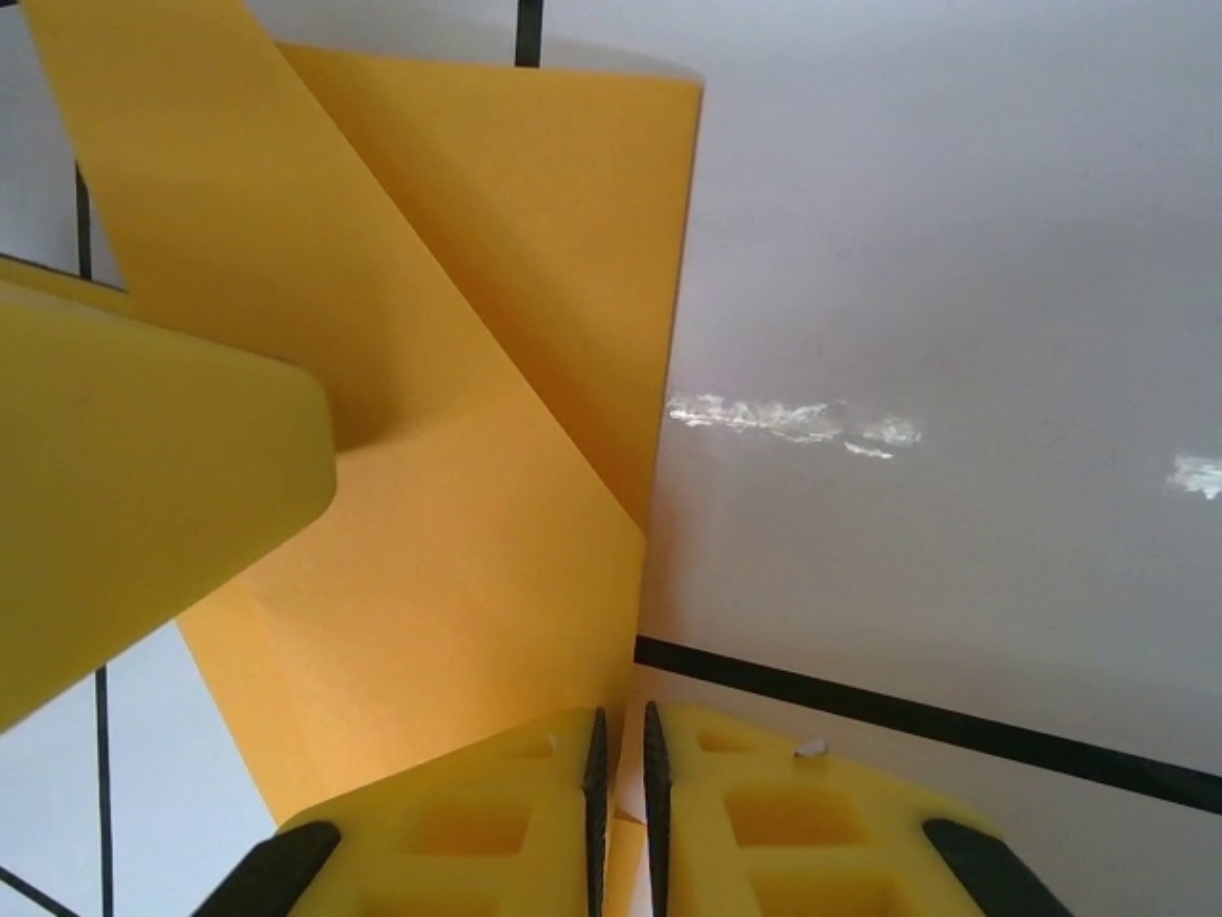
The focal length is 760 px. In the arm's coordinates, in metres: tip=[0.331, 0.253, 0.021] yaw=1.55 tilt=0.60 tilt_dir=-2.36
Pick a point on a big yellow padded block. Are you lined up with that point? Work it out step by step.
Big yellow padded block: at (163, 457)
Where the gripper would land if lowered straight down: (663, 712)
Offset right in the image ≈ -0.023 m
Offset up in the image ≈ 0.038 m
Image right, in the arm's axes = (cos(yaw), sin(yaw)) = (cos(1.55), sin(1.55)) = (0.021, 1.000)
Image up, in the arm's axes = (-sin(yaw), cos(yaw)) = (-1.000, 0.021)
Move = offset right · image right + offset up · image up = -0.023 · (0.021, 1.000) + 0.038 · (-1.000, 0.021) = (-0.038, -0.022) m
New position = tip + move = (0.331, 0.253) + (-0.038, -0.022) = (0.293, 0.231) m
Length of the move = √((-0.038)² + (-0.022)²) = 0.044 m
Lined up (within 0.02 m)? 0.044 ≥ 0.02, so no
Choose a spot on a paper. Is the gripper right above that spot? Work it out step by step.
Paper: at (451, 237)
Where the gripper would land if lowered straight down: (663, 712)
Offset right in the image ≈ -0.026 m
Offset up in the image ≈ 0.065 m
Image right, in the arm's axes = (cos(yaw), sin(yaw)) = (cos(1.55), sin(1.55)) = (0.021, 1.000)
Image up, in the arm's axes = (-sin(yaw), cos(yaw)) = (-1.000, 0.021)
Move = offset right · image right + offset up · image up = -0.026 · (0.021, 1.000) + 0.065 · (-1.000, 0.021) = (-0.066, -0.025) m
New position = tip + move = (0.331, 0.253) + (-0.066, -0.025) = (0.265, 0.228) m
Length of the move = √((-0.066)² + (-0.025)²) = 0.071 m
Lined up (within 0.02 m)? 0.071 ≥ 0.02, so no
